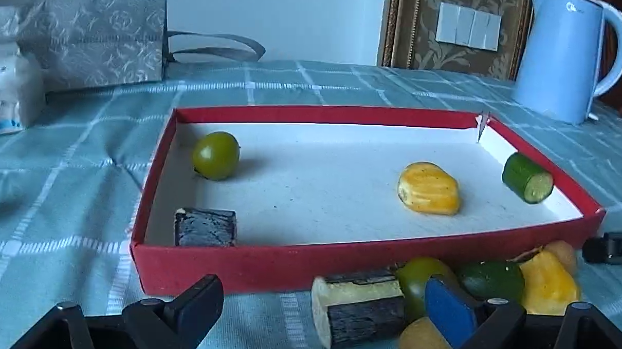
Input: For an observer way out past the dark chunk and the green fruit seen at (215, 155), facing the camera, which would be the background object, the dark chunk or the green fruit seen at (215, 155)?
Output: the dark chunk
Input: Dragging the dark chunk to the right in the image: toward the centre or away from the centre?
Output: toward the centre
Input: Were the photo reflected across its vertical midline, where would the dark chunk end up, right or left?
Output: right
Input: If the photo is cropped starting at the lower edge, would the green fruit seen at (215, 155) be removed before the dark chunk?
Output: no
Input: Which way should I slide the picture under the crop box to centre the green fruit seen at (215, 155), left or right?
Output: right
